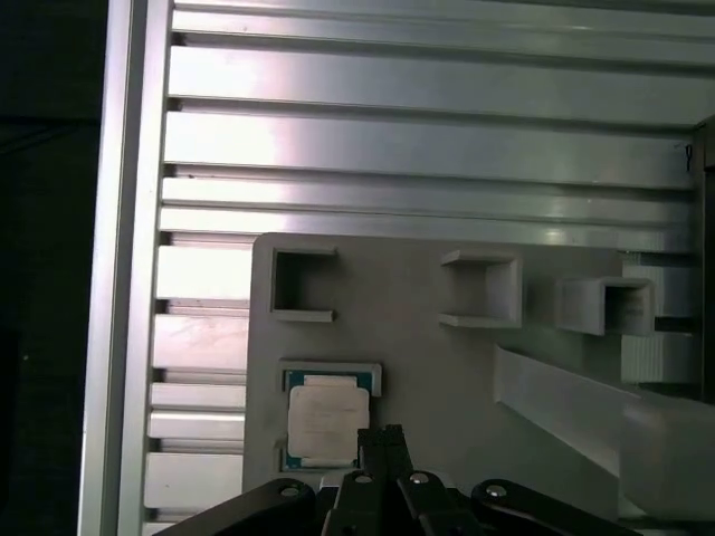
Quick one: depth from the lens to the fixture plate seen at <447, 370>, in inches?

10.1 in, roughly.

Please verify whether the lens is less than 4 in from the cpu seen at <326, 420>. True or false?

false

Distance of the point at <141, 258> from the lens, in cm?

Looks like 25.7 cm.

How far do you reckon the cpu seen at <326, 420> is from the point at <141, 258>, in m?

I'd say 0.141 m.

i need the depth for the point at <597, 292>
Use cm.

Estimated at 22.2 cm.

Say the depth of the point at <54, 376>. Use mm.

Somewhere near 1067 mm.

